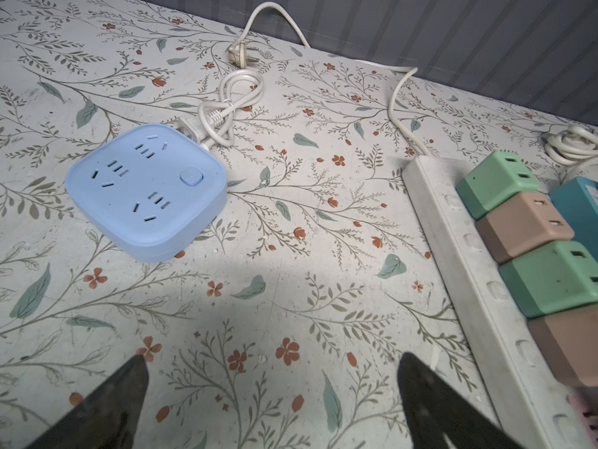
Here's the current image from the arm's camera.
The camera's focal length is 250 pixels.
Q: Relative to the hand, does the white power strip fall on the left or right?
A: Right for the white power strip.
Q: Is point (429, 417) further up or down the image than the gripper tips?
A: In the image, point (429, 417) appears further down.
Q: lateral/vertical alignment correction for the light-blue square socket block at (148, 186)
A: 91 mm to the left and 27 mm up in the end effector's frame.
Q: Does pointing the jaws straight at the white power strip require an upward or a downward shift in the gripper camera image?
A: Shift down.
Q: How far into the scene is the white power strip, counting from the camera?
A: Depth: 167 mm.
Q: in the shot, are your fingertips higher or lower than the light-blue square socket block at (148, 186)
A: The fingertips are lower in the shot.
